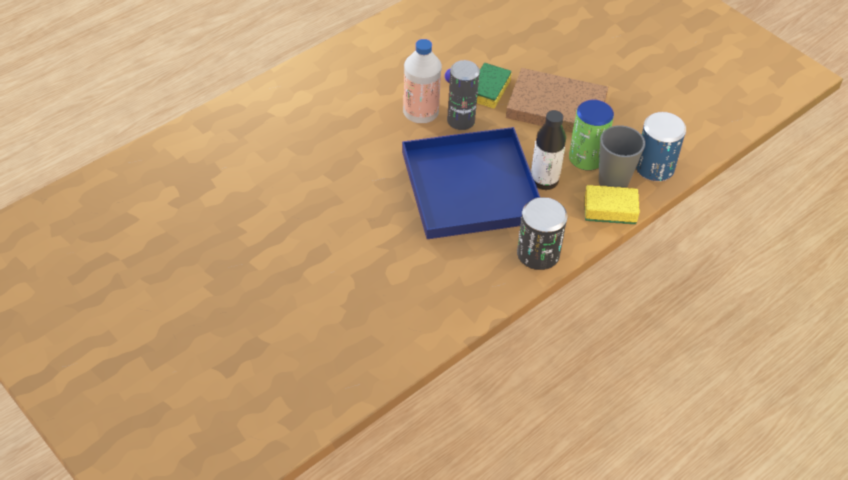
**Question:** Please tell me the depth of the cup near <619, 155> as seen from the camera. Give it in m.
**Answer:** 2.05 meters.

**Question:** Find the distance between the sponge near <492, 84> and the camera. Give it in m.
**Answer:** 2.27 meters.

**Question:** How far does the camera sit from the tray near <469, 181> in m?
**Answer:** 2.14 meters.

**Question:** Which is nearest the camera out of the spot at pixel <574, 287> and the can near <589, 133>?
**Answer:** The can near <589, 133>.

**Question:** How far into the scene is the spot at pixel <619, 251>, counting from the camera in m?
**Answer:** 2.98 meters.

